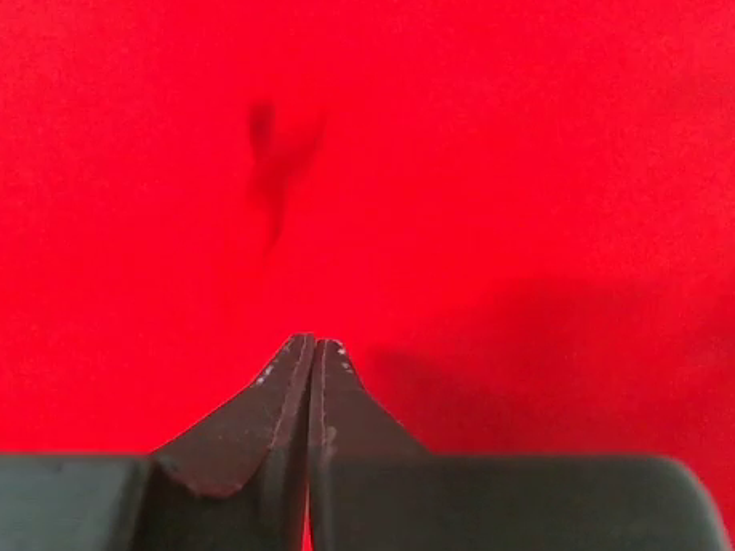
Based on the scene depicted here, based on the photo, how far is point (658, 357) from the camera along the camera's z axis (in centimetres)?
18.0

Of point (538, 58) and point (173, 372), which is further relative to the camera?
point (173, 372)

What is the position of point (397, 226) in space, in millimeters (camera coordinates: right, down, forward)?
(9, -15, 195)

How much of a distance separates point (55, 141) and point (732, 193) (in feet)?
0.735

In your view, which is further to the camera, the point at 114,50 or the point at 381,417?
the point at 114,50

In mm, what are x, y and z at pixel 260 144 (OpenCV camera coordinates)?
(-36, -43, 208)

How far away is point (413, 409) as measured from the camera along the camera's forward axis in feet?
0.644

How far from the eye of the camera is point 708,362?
0.178 meters

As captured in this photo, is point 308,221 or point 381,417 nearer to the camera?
point 381,417

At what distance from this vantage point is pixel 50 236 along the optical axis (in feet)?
0.767

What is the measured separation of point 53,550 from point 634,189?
0.175 meters

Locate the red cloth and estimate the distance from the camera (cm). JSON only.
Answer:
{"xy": [308, 87], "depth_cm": 20.1}

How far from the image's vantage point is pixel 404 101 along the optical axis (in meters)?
0.192

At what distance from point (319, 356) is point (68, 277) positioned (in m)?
0.142

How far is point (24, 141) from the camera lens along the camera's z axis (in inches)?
9.14

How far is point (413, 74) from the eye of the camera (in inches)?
7.52

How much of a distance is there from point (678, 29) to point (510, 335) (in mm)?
95

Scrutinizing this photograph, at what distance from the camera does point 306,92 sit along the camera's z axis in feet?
0.660
